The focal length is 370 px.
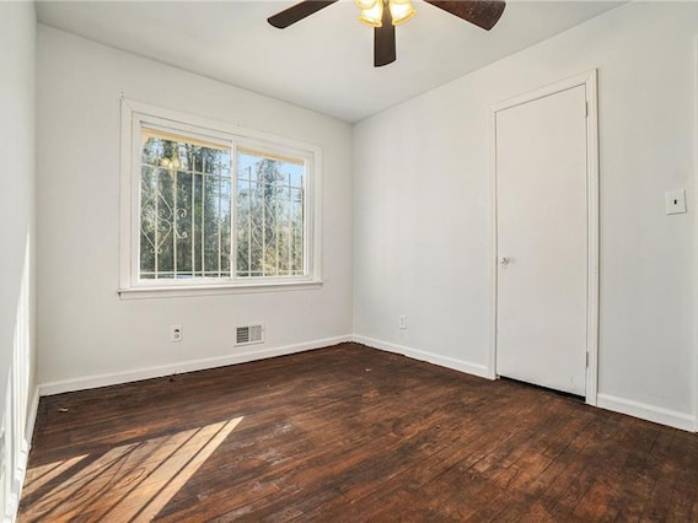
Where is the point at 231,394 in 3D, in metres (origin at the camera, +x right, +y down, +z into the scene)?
(-0.83, 0.95, 2.67)

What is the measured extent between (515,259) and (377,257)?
61.1 inches

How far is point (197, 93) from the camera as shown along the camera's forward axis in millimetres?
3247

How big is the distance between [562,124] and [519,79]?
54 cm

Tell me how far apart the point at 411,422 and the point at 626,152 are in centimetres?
213

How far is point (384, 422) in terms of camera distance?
218 cm

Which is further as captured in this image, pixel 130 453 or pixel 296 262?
pixel 296 262

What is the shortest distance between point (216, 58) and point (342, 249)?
218 cm

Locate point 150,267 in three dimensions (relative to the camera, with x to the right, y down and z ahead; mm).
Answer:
(-1612, 44, 3094)

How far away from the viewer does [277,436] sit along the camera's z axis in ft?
6.68

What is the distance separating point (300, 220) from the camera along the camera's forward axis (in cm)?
406

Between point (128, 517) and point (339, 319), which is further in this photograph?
point (339, 319)

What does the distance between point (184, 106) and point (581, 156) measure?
122 inches

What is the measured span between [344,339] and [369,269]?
0.85m

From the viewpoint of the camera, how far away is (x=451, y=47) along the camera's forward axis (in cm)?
275

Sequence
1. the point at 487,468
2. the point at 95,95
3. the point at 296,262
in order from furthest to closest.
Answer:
the point at 296,262 → the point at 95,95 → the point at 487,468

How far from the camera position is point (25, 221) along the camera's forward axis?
1.92 meters

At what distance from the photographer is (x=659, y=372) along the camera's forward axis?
2.14m

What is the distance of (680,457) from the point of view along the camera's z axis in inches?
68.8

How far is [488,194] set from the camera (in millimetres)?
2984

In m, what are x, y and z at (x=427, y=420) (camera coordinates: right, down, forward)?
(0.47, 0.95, 2.21)

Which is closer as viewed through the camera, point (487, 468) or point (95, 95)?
point (487, 468)

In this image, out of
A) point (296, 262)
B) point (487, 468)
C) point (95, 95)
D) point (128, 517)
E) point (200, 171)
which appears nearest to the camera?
point (128, 517)
